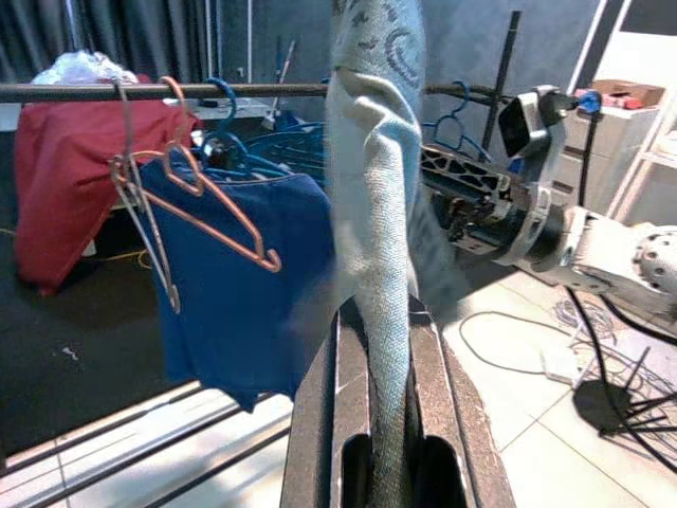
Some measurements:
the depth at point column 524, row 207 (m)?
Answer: Estimated at 0.287 metres.
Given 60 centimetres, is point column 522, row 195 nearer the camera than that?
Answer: Yes.
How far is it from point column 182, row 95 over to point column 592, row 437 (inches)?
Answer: Just about 47.8 inches.
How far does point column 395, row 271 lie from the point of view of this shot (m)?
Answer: Around 0.084 metres.
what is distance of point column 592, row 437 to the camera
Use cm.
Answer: Looks like 109.9 centimetres.
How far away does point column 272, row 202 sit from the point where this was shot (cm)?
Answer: It's roughly 47.9 centimetres from the lens.
